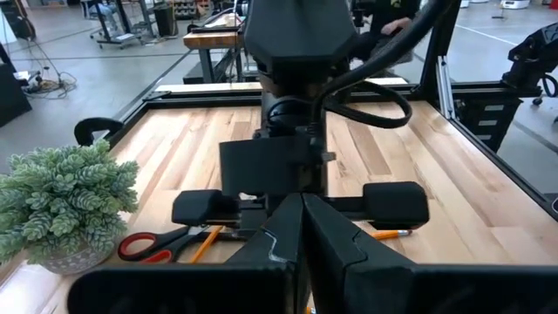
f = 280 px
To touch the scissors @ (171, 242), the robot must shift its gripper 15 cm to the left, 17 cm down and 20 cm forward.
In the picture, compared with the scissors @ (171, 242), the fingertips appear higher.
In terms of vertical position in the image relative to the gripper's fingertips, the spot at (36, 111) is further up.
